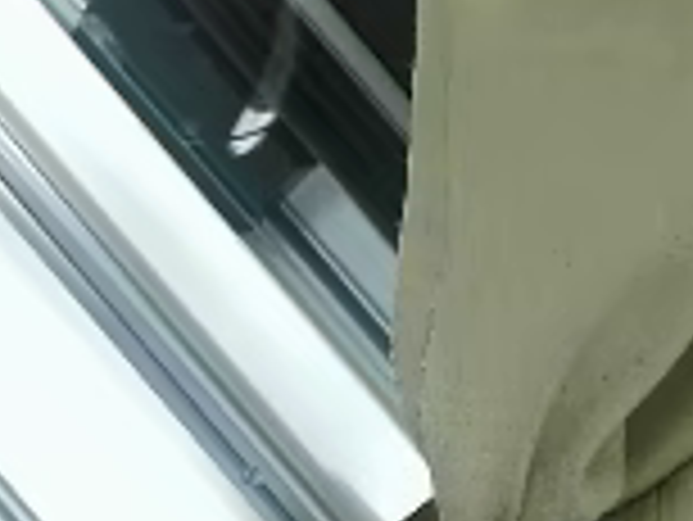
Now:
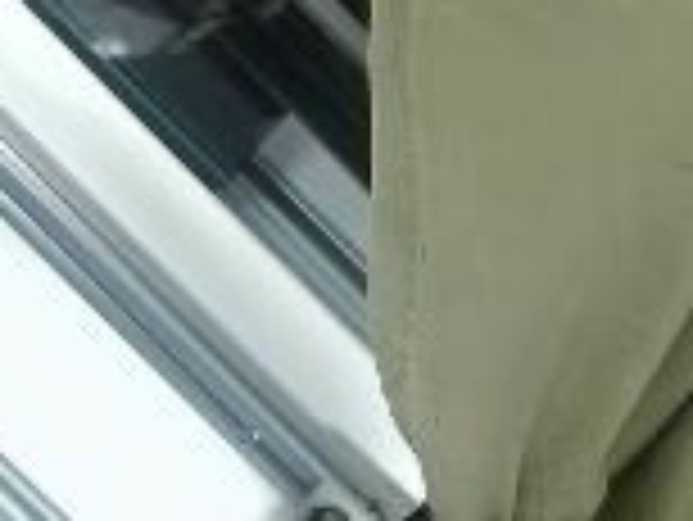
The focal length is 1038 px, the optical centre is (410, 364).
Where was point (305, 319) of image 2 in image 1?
[319, 367]
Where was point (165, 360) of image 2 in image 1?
[175, 395]
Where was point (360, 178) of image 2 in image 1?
[386, 236]
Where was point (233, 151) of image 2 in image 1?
[262, 197]
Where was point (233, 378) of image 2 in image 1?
[241, 419]
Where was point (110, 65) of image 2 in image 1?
[147, 102]
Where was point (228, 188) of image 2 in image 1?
[255, 233]
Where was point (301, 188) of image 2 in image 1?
[327, 239]
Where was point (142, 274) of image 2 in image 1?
[160, 309]
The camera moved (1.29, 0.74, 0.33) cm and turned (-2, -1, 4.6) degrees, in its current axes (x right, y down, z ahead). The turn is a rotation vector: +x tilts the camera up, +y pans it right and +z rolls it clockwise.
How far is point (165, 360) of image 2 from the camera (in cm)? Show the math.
Same point in image 1: (175, 395)
Lens distortion: small
Without the rotation = (175, 395) rotated by (2, 1, -4.6) degrees = (196, 377)
Disparity in x = 196 - 165 = 31 px
Pixels from centre = 196 - 410 = -214 px
Depth = (focal length · move right - pixels from centre · move ahead) / disparity = (1038 · 1.29 - (-214) · 0.33) / 31 = (1339.02 - (-70.62)) / 31 = 1409.64 / 31 = 45.5 cm
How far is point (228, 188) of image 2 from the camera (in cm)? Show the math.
Same point in image 1: (255, 233)
Lens distortion: small
Without the rotation = (255, 233) rotated by (2, 1, -4.6) degrees = (261, 209)
Disparity in x = 261 - 228 = 33 px
Pixels from centre = 261 - 410 = -149 px
Depth = (focal length · move right - pixels from centre · move ahead) / disparity = (1038 · 1.29 - (-149) · 0.33) / 33 = (1339.02 - (-49.17)) / 33 = 1388.19 / 33 = 42.1 cm
